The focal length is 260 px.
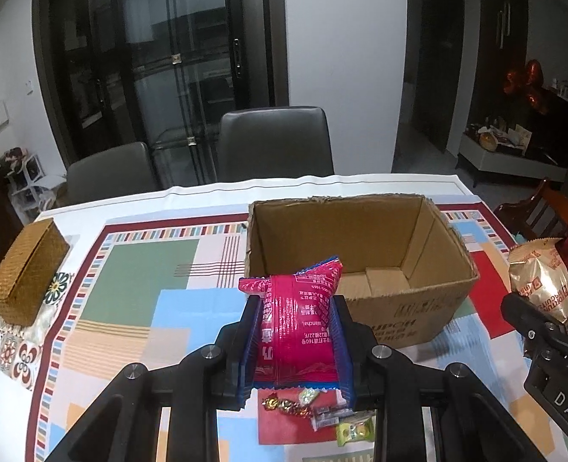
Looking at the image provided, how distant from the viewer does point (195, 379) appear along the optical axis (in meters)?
0.060

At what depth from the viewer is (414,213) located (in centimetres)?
32.7

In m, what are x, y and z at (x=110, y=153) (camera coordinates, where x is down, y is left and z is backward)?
(-0.252, 0.563, -0.685)

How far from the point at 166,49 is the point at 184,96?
11.99 inches

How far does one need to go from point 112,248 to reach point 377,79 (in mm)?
1308

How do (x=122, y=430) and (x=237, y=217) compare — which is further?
(x=237, y=217)

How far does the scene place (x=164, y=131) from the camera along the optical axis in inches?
54.65

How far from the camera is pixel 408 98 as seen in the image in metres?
2.896

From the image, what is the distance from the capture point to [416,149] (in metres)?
2.506

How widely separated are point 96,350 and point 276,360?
401 mm

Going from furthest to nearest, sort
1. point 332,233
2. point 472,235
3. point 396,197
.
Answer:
point 472,235 → point 332,233 → point 396,197

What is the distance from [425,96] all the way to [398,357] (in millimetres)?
3549

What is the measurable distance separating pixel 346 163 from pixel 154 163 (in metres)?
1.211

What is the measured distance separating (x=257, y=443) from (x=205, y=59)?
150.0 centimetres

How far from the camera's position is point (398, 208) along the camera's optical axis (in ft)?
1.057

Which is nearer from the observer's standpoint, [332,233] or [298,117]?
[332,233]

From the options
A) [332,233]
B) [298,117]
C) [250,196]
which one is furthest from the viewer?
[298,117]

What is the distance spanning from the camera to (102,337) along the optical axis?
0.331 metres

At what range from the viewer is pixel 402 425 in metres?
0.043

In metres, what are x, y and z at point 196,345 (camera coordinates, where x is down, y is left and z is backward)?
(0.159, 0.125, -0.330)

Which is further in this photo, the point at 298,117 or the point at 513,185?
the point at 513,185

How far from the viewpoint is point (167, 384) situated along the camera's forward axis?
0.063 metres

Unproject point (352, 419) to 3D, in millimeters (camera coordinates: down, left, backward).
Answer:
(214, -76, -233)
